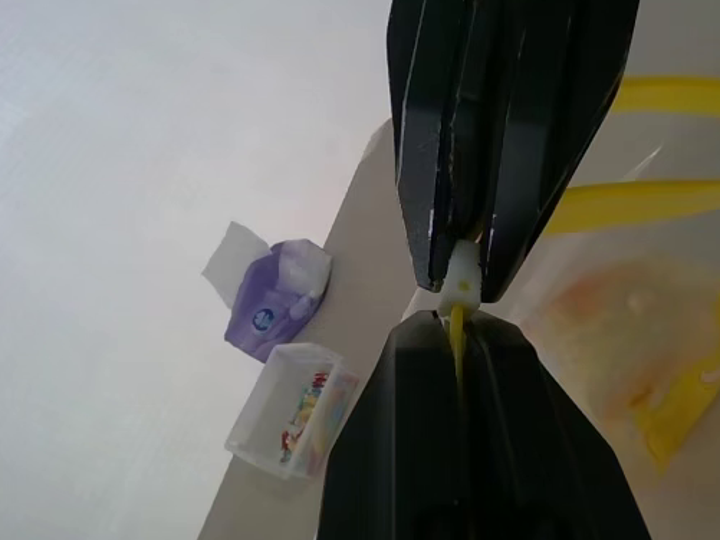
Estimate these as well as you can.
[request] Can you measure the point at (69, 491) to the point at (470, 85) in cm? Just the number.
[reply] 79.8
[request] Which sits closer to the camera, the point at (470, 85) or the point at (68, 32), in this frame?
[reply] point at (470, 85)
[request] From the camera's viewpoint, is the point at (69, 491) closer in than the point at (457, 260)? Return a boolean.
[reply] false
[request] In this image, which is closer: the point at (227, 497) or the point at (158, 385)?
[reply] point at (227, 497)
[request] How far back from the lens is the point at (554, 193) in cm? Just the number.
[reply] 7.9
[request] How far apart, point to point, are the point at (457, 260) and the point at (227, 497) in cm? Just the number.
[reply] 55.4
[request] How far off is the point at (158, 385) from the point at (68, 32) in cm? Just the number.
[reply] 47.3
